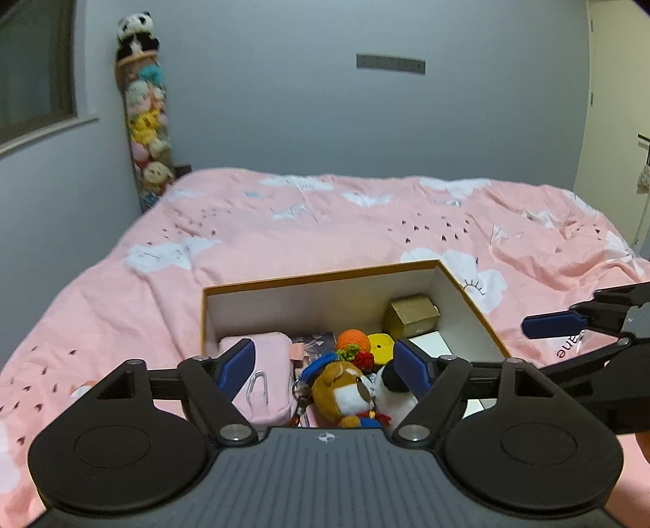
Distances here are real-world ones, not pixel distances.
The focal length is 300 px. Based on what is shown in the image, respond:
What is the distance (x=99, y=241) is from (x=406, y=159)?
185.7 cm

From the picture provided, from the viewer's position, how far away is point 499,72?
1.39m

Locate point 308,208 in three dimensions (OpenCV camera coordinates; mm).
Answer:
(-42, -147, 699)

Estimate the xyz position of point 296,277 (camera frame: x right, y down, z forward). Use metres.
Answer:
(-0.032, 0.006, 0.325)

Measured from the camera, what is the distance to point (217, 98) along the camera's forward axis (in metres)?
1.53

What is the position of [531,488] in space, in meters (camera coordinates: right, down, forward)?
(0.037, 0.040, 0.035)

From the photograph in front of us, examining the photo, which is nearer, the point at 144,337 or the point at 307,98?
the point at 144,337

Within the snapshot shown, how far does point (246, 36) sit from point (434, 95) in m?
1.18

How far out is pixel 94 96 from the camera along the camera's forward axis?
3.561ft

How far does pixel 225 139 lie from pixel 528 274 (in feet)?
5.75

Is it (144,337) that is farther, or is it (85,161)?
(85,161)

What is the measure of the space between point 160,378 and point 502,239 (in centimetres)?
70.7

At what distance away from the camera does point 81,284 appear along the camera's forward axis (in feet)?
1.44

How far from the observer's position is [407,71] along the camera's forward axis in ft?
4.78

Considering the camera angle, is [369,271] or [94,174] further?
[94,174]

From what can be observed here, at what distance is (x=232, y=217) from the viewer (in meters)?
0.61

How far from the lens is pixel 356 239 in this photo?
51.1cm

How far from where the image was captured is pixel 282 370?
1.024ft

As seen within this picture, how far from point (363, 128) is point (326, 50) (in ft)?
1.76

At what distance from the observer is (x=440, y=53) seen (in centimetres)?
137.3

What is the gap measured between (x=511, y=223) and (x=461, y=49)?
1.45 metres

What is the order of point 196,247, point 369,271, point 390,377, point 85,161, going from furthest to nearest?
1. point 85,161
2. point 196,247
3. point 369,271
4. point 390,377

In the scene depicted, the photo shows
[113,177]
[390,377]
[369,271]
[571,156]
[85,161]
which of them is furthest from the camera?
[571,156]
